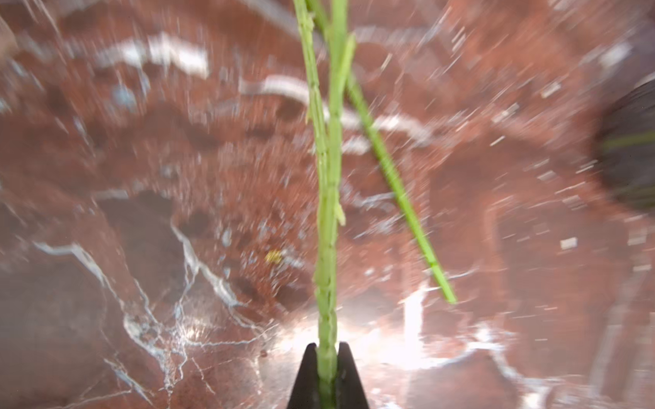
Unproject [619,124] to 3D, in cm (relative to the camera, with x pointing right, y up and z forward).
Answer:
(22.5, 5.8, 19.9)

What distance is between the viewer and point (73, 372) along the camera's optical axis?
0.134 metres

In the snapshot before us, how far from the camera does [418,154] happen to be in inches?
7.07

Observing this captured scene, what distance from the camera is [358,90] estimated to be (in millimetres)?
173

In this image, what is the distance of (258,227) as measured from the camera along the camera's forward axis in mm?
156

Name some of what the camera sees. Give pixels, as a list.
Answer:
- green stem (327, 220)

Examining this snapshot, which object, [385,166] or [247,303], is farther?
[385,166]

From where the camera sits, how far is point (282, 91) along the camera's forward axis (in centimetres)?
16.2

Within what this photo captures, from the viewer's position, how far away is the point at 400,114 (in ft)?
0.584

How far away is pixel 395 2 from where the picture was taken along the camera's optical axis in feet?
0.595

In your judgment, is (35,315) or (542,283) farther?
(542,283)

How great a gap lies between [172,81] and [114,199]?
6.9 centimetres

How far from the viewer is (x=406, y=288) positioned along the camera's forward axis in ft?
0.568

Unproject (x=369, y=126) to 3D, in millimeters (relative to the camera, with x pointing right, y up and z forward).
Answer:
(28, 48, 173)

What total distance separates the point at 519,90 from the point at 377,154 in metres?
0.128

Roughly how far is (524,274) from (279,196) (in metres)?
0.189

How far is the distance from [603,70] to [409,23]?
18.1 centimetres
